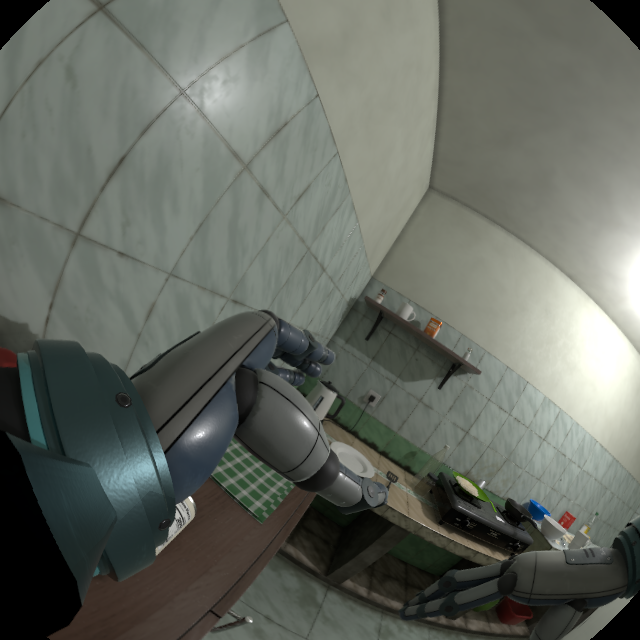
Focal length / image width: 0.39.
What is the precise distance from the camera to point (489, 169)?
42.08 inches

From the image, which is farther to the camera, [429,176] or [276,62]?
[429,176]

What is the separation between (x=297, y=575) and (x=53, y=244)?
1628mm

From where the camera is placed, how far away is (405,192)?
1255mm

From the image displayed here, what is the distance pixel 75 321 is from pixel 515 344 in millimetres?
1969

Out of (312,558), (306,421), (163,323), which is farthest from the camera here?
(312,558)

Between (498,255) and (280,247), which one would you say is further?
(498,255)

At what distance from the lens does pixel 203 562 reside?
0.666 ft

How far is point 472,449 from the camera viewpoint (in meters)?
1.265

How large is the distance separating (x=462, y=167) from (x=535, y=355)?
1.315 m

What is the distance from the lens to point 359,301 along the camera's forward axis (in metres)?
1.631

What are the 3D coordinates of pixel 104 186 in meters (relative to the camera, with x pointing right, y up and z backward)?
(-0.292, 0.181, -0.218)

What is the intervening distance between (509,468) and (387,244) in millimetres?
1752

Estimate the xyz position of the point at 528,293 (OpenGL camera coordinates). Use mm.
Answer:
(1434, 182, -1314)

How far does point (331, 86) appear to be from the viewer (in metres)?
0.409

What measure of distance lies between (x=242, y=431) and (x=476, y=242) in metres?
1.880

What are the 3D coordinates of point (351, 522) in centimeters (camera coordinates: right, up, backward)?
(22.2, -142.6, -136.8)

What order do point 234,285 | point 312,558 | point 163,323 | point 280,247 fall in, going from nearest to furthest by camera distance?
point 163,323 → point 234,285 → point 280,247 → point 312,558

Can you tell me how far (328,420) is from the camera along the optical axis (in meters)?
1.479

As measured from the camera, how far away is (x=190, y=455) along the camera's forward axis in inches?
1.99

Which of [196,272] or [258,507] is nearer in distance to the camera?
[258,507]

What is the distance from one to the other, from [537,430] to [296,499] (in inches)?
67.17

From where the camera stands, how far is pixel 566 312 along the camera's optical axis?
3.926 feet
